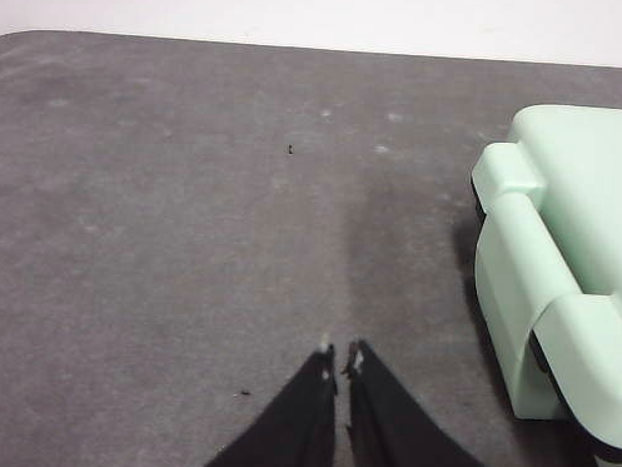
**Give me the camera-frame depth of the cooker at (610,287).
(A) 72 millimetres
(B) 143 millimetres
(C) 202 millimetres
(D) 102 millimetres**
C

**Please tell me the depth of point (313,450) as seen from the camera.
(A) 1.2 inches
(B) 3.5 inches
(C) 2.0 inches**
B

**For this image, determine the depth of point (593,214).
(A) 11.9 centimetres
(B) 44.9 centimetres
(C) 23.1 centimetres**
C

